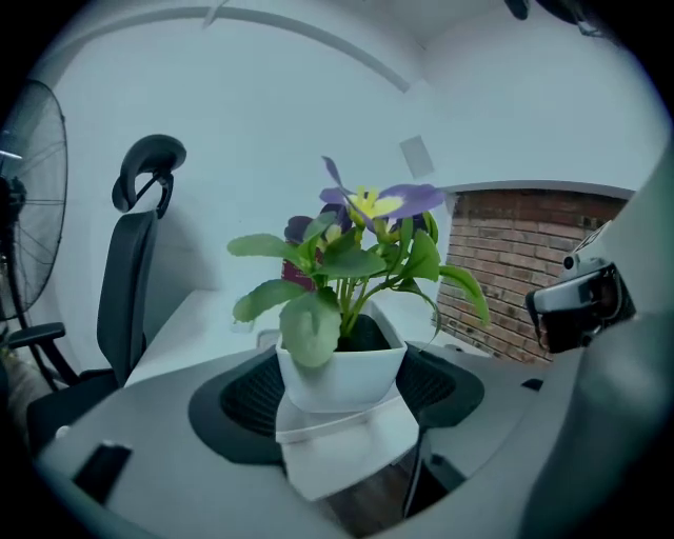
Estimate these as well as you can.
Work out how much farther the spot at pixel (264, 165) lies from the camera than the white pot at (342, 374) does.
40.4 centimetres

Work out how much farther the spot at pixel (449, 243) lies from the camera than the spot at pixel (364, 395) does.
73.7 centimetres

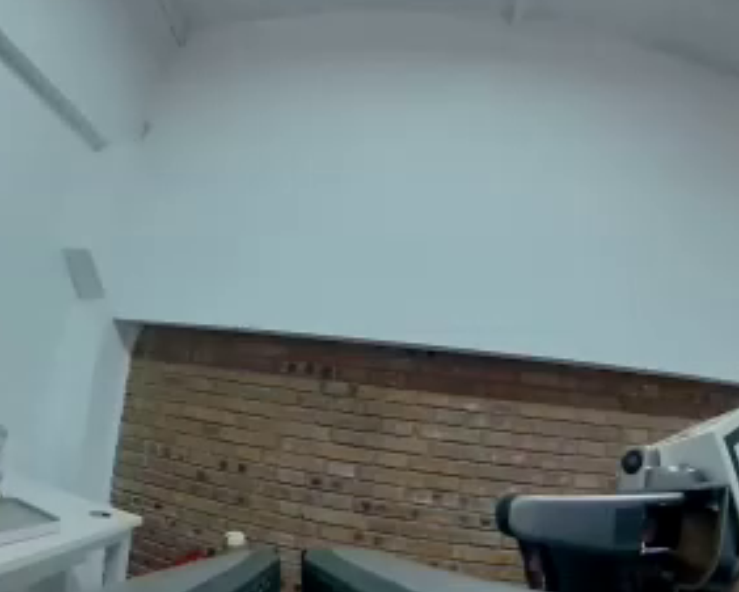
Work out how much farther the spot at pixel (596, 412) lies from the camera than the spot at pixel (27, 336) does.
29.4 centimetres

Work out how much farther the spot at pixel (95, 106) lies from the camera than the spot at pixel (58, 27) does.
25.0 centimetres

